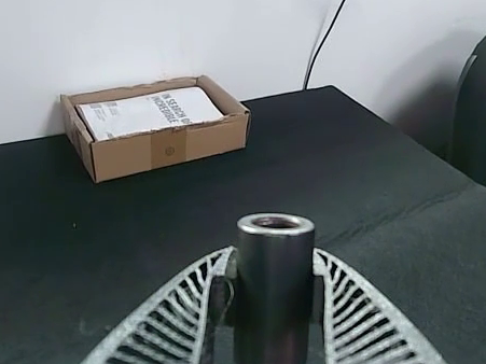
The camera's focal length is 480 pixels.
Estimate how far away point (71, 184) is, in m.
0.505
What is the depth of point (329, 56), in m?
0.748
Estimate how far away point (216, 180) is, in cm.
54.1
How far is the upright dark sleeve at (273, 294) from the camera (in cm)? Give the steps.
Actual size ≈ 2.0 cm
Edges: (235, 291), (311, 297)
Size in the image = √((311 - 235)² + (297 - 291)²) = 76 px
Distance from the camera = focal length · actual size / size in the image = 480 · 2.0 / 76 = 12.6 cm
